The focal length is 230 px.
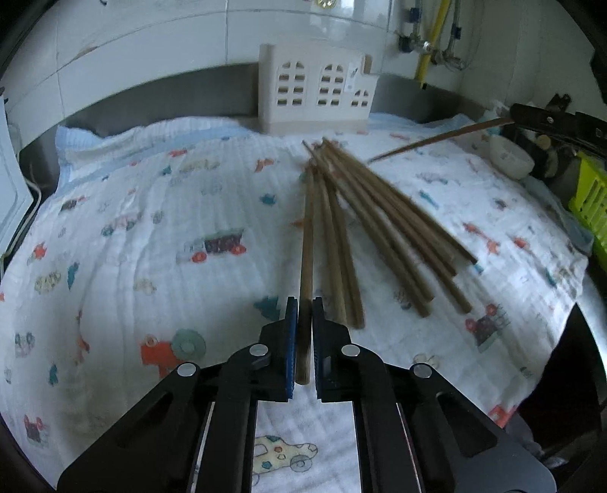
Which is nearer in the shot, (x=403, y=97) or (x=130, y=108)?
(x=130, y=108)

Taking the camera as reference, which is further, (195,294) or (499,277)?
(499,277)

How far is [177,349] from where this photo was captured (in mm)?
112

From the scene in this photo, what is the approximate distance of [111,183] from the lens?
0.743 feet

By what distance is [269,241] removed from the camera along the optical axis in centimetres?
17.6

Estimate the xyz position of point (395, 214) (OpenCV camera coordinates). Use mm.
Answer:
(83, -28, 203)

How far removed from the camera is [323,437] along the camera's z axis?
3.47 inches

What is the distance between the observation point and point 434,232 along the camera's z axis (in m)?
0.19

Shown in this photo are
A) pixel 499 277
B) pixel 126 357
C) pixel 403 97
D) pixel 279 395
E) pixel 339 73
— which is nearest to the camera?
pixel 279 395

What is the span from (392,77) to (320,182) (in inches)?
15.16

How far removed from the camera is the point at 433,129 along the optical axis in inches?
17.73

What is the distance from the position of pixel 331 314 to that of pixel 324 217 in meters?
0.09

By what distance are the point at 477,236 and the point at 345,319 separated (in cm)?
18.0

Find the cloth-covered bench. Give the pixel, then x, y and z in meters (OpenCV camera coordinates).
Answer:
(113, 227), at (-0.189, -0.018, 0.173)

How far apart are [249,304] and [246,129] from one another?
298mm

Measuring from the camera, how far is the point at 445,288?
0.15 meters

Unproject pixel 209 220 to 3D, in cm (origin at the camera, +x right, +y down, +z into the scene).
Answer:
(-8.1, -2.1, 18.6)

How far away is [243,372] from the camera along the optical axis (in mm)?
63
